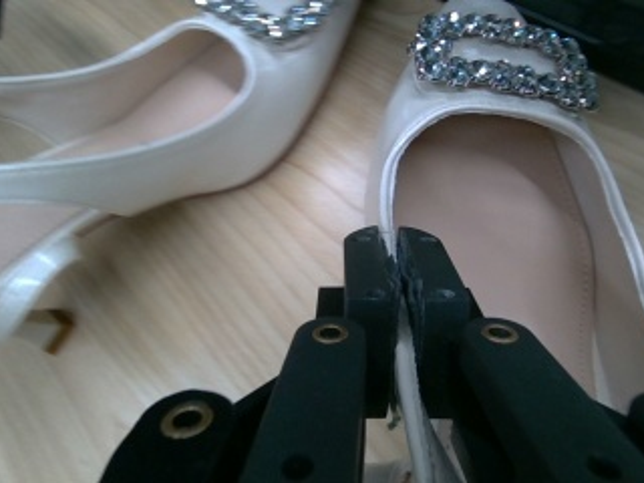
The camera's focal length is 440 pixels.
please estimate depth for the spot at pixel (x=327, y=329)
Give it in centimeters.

~7.3cm.

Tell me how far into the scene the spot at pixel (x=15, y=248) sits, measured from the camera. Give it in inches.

~6.0in.

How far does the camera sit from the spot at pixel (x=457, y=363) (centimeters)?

~7.4cm.

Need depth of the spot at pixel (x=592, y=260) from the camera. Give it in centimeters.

~13.7cm.

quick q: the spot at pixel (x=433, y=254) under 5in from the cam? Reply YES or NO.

YES.

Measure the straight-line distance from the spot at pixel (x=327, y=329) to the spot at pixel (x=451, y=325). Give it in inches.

~0.9in.

